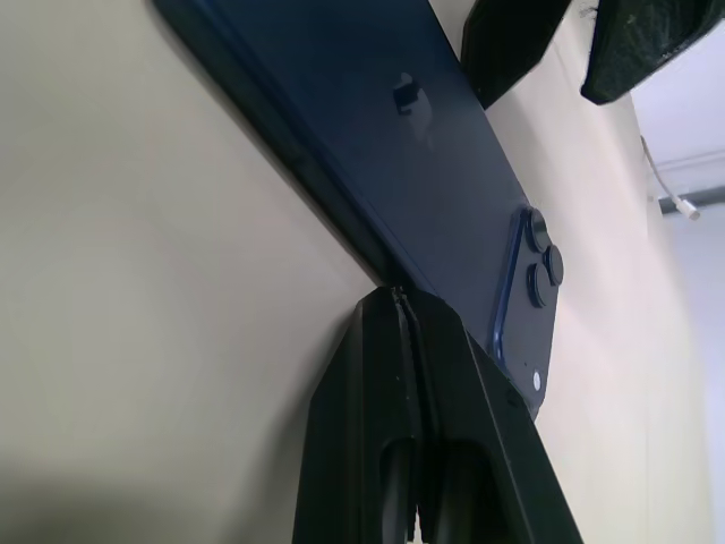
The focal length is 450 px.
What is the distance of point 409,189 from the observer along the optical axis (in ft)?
0.32

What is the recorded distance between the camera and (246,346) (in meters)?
0.07

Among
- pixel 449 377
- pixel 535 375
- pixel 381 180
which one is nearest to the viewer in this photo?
pixel 449 377

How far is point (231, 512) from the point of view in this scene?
68mm

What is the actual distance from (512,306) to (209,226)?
0.301 ft

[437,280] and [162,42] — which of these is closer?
[162,42]

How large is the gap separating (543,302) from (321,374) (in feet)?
0.30

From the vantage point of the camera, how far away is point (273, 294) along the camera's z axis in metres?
0.08

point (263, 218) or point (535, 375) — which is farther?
point (535, 375)

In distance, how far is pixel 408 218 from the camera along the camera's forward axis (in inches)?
3.74

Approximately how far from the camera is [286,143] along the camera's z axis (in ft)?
0.27

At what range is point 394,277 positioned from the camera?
0.309 feet

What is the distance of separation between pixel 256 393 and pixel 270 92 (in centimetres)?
5.0

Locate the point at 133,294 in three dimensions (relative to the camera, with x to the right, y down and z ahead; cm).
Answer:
(-3.2, 0.3, 6.3)

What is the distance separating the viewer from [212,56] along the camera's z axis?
7.1cm

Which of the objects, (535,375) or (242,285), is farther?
(535,375)

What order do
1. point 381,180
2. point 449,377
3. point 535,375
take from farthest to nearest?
point 535,375 > point 381,180 > point 449,377

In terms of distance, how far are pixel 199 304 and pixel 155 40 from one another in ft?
0.14

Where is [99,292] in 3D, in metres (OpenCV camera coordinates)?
(-0.035, 0.003, 0.061)

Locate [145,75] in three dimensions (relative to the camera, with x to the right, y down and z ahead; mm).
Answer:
(-32, -29, 66)

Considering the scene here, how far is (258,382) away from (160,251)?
26mm

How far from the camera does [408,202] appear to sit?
3.77 inches

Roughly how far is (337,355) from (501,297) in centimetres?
6.6
